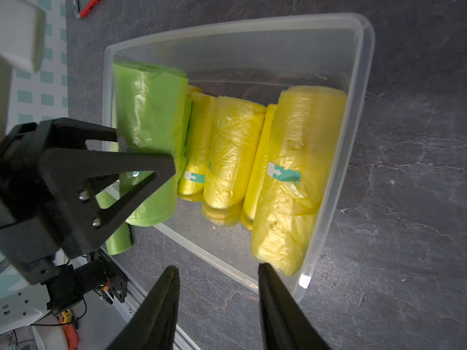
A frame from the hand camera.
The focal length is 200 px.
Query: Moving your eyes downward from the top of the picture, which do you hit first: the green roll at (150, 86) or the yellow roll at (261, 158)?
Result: the green roll
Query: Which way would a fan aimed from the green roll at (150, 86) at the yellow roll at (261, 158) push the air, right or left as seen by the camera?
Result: right
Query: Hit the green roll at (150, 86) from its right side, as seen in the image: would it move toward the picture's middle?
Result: no
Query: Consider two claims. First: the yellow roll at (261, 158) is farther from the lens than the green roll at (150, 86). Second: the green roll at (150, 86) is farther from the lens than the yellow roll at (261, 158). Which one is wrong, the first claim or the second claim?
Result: the second claim
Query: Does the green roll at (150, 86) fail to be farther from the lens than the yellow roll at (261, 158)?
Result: yes
